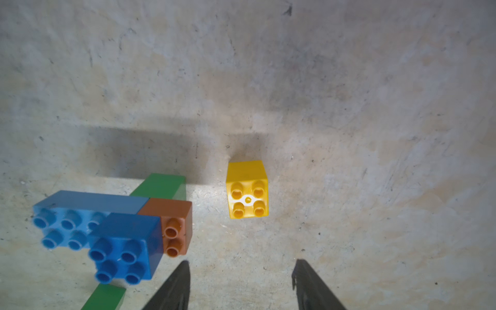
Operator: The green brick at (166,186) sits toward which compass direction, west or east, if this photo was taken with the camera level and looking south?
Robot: East
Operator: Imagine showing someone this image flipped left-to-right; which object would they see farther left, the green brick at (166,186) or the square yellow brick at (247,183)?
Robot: The square yellow brick
